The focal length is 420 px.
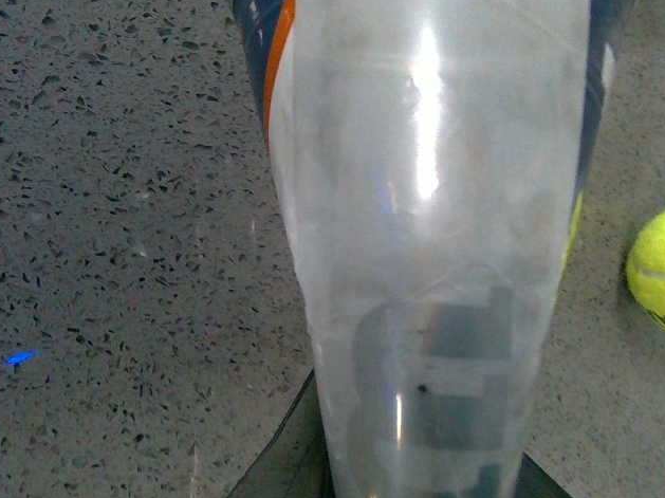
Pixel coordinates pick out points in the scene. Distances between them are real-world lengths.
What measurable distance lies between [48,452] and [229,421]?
0.052m

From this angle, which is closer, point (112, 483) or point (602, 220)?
point (112, 483)

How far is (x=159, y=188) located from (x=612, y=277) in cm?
22.9

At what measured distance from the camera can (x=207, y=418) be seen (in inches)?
5.46

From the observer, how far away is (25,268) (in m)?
0.119

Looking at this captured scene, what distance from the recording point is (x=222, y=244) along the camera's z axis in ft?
0.466

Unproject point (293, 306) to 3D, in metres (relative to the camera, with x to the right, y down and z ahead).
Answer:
(-0.014, 0.021, 0.151)

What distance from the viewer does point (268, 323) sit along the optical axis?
148mm

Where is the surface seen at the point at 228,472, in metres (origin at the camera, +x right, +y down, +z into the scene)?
(-0.035, 0.076, 0.141)

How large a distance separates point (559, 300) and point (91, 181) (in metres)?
0.210

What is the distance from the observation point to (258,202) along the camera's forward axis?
14.7cm

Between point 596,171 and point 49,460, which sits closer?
point 49,460

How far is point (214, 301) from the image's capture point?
14.0cm

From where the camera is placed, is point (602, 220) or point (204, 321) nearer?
point (204, 321)

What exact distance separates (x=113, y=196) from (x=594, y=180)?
0.227m

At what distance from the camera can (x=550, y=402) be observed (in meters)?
0.206

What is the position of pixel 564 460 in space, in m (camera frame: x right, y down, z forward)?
(0.116, 0.106, 0.209)

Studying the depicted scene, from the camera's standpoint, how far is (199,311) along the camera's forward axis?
0.138 m

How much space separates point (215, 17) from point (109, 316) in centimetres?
10.4

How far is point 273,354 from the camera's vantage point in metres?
0.148
